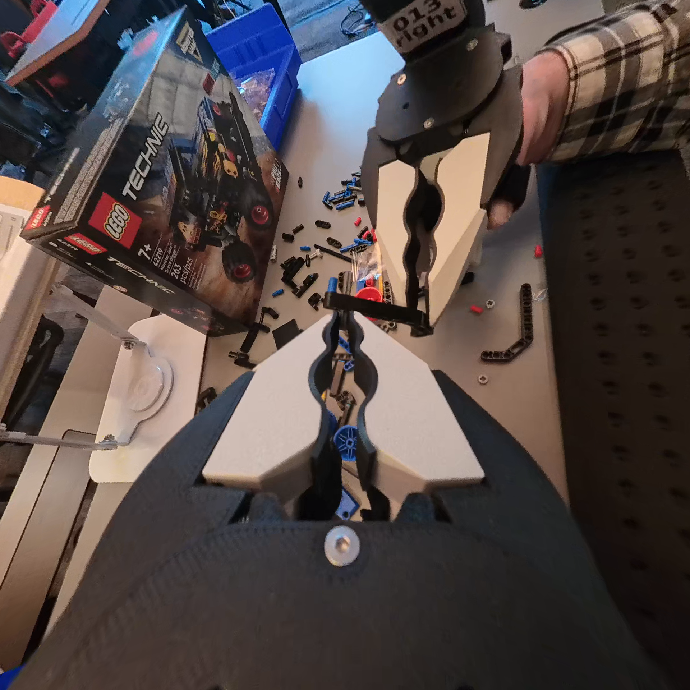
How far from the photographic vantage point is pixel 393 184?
17.7 centimetres

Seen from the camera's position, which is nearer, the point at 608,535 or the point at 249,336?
the point at 608,535

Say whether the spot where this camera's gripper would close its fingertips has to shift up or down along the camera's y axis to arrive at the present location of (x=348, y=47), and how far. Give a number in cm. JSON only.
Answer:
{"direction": "up", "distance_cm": 50.4}

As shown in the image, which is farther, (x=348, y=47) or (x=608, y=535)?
(x=348, y=47)

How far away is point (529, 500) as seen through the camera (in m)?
0.059

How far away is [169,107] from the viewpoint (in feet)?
0.854

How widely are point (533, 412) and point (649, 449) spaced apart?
64mm

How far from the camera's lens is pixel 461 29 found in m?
0.158

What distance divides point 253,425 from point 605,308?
0.265 metres

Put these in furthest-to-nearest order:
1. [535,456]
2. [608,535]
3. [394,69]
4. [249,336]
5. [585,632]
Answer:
[394,69] → [249,336] → [535,456] → [608,535] → [585,632]

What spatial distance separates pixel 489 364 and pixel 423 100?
19.6cm

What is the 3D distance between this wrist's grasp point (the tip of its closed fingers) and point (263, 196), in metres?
0.311

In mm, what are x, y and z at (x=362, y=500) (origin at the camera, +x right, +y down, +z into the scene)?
(15, 134, 251)

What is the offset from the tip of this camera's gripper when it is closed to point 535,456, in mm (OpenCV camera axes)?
(143, 99, 66)

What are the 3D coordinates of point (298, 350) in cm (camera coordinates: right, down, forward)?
(-1.7, 0.2, 10.4)

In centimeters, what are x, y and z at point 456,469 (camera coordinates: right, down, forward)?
(2.5, 2.8, 6.5)

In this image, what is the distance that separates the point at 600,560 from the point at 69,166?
472 millimetres

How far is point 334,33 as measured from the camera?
1981 mm

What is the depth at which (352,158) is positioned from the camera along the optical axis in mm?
405

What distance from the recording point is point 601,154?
0.812 feet

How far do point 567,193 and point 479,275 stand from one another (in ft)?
0.324

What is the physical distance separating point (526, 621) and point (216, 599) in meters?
0.045

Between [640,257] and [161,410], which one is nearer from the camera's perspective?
[640,257]

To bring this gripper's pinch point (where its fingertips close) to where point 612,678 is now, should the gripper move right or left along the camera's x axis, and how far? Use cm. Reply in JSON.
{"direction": "right", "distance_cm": 3.4}

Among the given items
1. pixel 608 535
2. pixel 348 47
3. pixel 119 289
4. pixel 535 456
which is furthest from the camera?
pixel 348 47

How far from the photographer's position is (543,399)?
0.228 m

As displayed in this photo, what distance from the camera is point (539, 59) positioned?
19.7cm
